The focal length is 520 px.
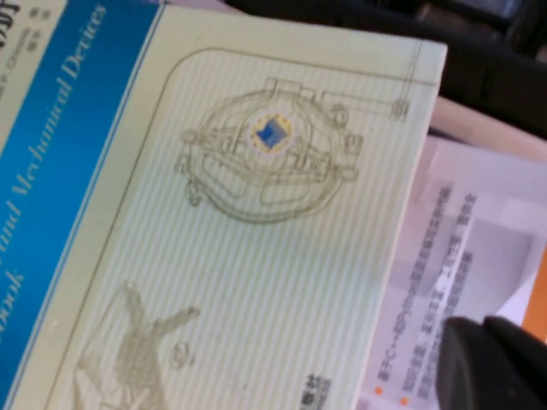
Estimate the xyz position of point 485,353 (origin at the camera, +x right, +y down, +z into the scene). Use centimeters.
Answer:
(4.0, 2.5, 9.7)

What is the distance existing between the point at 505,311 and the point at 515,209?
0.035 meters

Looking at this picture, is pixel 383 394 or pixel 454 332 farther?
pixel 383 394

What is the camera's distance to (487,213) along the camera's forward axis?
0.590ft

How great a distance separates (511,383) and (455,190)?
107 mm

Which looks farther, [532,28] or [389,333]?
[532,28]

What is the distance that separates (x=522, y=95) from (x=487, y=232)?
97 millimetres

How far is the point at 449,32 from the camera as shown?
0.241 meters

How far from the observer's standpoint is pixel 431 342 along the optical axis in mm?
176

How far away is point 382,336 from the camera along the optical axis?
0.589 ft

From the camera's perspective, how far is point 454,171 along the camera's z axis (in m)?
0.185

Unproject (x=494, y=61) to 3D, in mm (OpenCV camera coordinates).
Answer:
(99, -69, 233)

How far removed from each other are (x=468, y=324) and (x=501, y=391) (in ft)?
0.087

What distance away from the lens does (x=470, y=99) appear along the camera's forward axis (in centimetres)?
26.8

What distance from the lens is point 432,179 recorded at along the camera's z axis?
7.33 inches

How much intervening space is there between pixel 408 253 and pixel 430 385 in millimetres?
45

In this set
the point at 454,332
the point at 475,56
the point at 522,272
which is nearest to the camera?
the point at 454,332

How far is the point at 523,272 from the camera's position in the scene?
0.174m

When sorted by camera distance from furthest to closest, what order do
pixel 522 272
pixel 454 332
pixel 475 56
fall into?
pixel 475 56 → pixel 522 272 → pixel 454 332

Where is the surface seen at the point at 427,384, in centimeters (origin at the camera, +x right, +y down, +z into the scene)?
(5.2, 5.6, 17.3)

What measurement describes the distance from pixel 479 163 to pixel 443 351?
0.089 metres

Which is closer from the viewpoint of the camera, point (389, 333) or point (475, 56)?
point (389, 333)

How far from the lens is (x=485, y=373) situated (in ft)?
0.297
